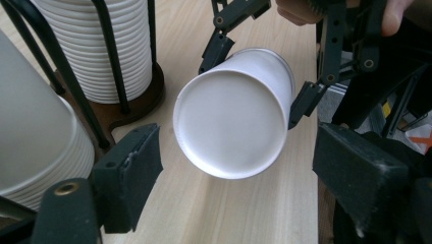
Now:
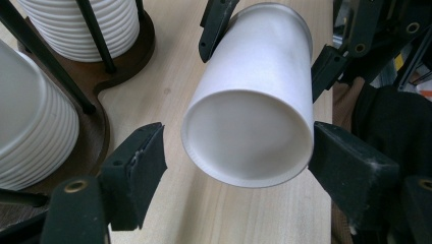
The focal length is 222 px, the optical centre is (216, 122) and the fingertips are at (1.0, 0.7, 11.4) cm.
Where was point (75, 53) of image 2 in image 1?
[98, 96]
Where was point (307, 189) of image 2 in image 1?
[295, 225]
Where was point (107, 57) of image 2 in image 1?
[124, 99]
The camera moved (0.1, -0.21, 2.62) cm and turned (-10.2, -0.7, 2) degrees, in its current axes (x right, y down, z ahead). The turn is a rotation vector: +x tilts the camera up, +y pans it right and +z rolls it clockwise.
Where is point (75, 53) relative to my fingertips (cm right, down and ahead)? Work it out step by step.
In image 1: (98, 96)
Lens distortion: small
With the camera's turn undone = (98, 96) rotated by (10.2, 0.7, -2) degrees = (96, 59)
Shift in x = 96 − 75 = 21 px
Pixels from centre = 96 − 216 = -120 px
Depth = (focal length × move right − pixels from centre × move ahead) ÷ shift = (222 × 0.1 − (-120) × 2.62) ÷ 21 = (22.2 − (-314.4)) ÷ 21 = 336.6 ÷ 21 = 16.0 cm
Right of the camera = (x − centre x) × depth ÷ focal length = (75 − 216) × 16.0 ÷ 222 = -10.2 cm
Down from the camera = (y − centre y) × depth ÷ focal length = (53 − 122) × 16.0 ÷ 222 = -5.0 cm
From the fingertips = (right, down, depth) − fingertips = (-10.2, -5.0, 16.0) − (1.0, 0.7, 11.4) = (-11.2, -5.7, 4.6) cm
Would the fingertips close on that exact spot? no
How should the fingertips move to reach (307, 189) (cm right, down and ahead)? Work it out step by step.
In image 1: (295, 225)
Lens distortion: small
With the camera's turn undone = (295, 225) rotated by (10.2, 0.7, -2) degrees = (296, 178)
Shift in x = 296 − 307 = -11 px
Pixels from centre = 296 − 216 = 80 px
Depth = (focal length × move right − pixels from centre × move ahead) ÷ shift = (222 × 0.1 − 80 × 2.62) ÷ (-11) = (22.2 − 209.6) ÷ (-11) = -187.4 ÷ (-11) = 17.0 cm
Right of the camera = (x − centre x) × depth ÷ focal length = (307 − 216) × 17.0 ÷ 222 = 7.0 cm
Down from the camera = (y − centre y) × depth ÷ focal length = (189 − 122) × 17.0 ÷ 222 = 5.1 cm
From the fingertips = (right, down, depth) − fingertips = (7.0, 5.1, 17.0) − (1.0, 0.7, 11.4) = (6.0, 4.4, 5.6) cm
Would the fingertips close on that exact spot? no
